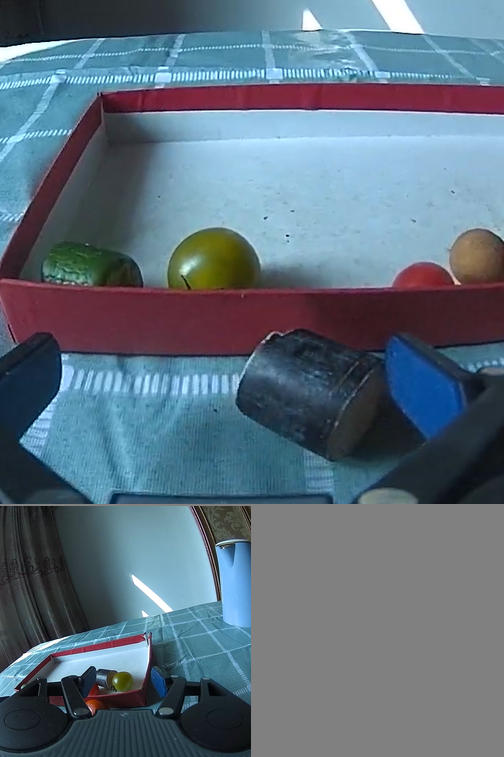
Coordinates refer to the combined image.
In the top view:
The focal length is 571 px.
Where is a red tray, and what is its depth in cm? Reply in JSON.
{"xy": [209, 312], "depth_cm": 18.4}
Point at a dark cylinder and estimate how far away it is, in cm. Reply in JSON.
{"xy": [310, 393], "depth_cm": 14.3}
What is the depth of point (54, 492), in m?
0.063
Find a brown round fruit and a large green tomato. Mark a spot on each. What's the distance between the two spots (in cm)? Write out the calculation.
Brown round fruit: at (478, 256), depth ≈ 21.0 cm
Large green tomato: at (215, 260), depth ≈ 20.1 cm
Offset in the image plane ≈ 10.5 cm
Depth offset = 21.0 - 20.1 = 0.9 cm
Straight-line distance = √(offset in the image plane² + depth offset²) = √(10.5² + 0.9²) = 10.5 cm
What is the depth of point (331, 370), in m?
0.146
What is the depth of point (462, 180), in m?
0.300
